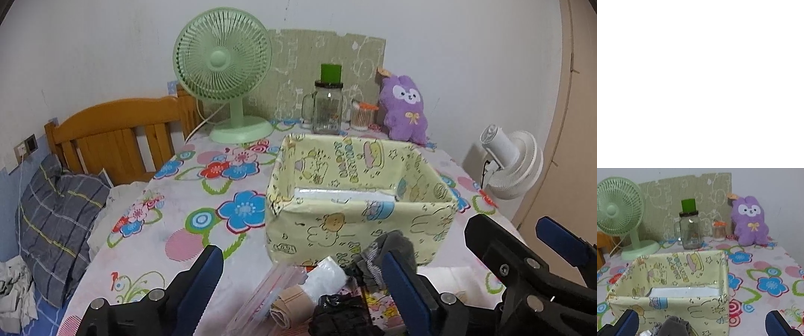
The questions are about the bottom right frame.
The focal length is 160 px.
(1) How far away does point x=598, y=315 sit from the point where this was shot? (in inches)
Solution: 12.4 inches
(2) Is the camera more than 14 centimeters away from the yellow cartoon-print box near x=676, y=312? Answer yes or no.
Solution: Yes
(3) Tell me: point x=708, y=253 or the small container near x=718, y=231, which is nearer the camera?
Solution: Point x=708, y=253
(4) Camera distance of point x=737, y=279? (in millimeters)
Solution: 401 millimeters
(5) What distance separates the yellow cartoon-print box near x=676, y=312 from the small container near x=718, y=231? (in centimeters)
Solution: 47.1 centimeters
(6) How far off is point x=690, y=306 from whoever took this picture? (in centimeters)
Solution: 20.9 centimeters
